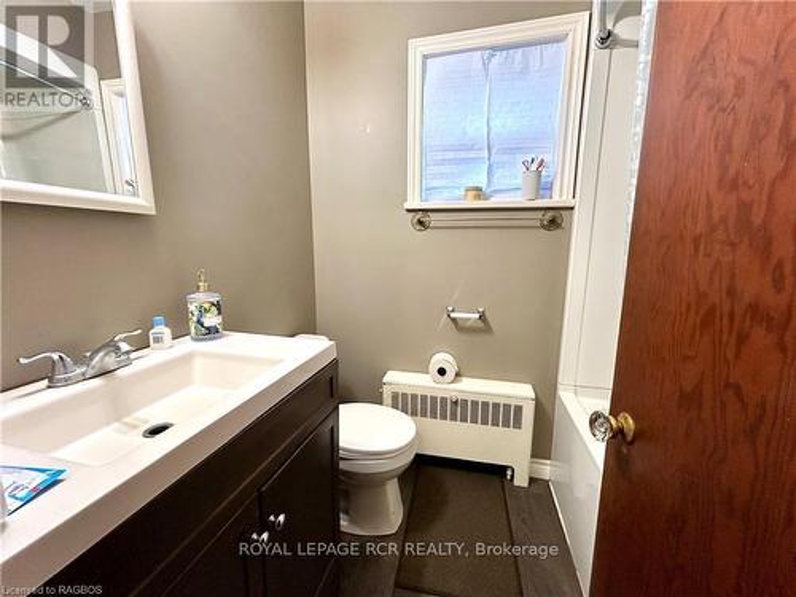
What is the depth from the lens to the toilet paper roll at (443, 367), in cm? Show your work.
Edge pixels: (443, 351), (443, 383)
Real size across the view ≈ 16.1 cm
Apparent size = 383 - 351 = 32 px
Focal length ≈ 350 px
Distance = focal length * real size / apparent size = 350 * 16.1 / 32 = 176.1 cm
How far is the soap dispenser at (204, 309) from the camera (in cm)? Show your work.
Edge pixels: (201, 268), (206, 340)
Real size across the view ≈ 22.0 cm
Apparent size = sqrt((206 - 201)^2 + (340 - 268)^2) = 72 px
Distance = focal length * real size / apparent size = 350 * 22.0 / 72 = 106.9 cm
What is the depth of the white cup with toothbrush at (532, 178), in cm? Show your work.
Edge pixels: (534, 156), (533, 200)
Real size across the view ≈ 19.6 cm
Apparent size = sqrt((534 - 533)^2 + (200 - 156)^2) = 44 px
Distance = focal length * real size / apparent size = 350 * 19.6 / 44 = 155.9 cm
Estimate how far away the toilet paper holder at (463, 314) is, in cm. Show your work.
Edge pixels: (445, 313), (486, 315)
Real size across the view ≈ 20.4 cm
Apparent size = sqrt((486 - 445)^2 + (315 - 313)^2) = 41 px
Distance = focal length * real size / apparent size = 350 * 20.4 / 41 = 174.1 cm
